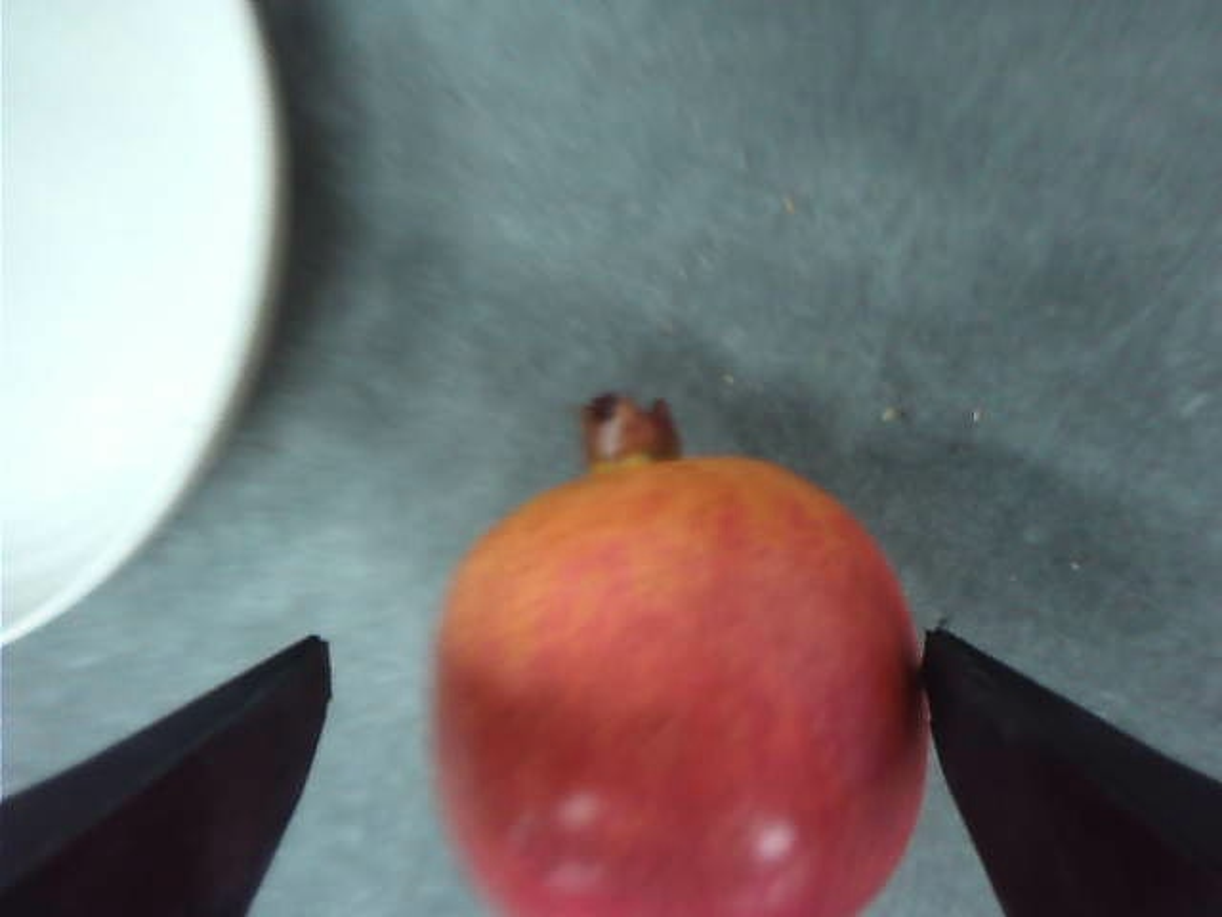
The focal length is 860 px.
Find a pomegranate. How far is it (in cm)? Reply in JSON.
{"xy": [680, 705], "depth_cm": 10.2}
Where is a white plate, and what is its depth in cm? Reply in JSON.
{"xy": [142, 148], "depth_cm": 18.3}
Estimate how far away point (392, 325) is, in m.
0.184
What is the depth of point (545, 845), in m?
0.100
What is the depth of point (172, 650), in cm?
19.7
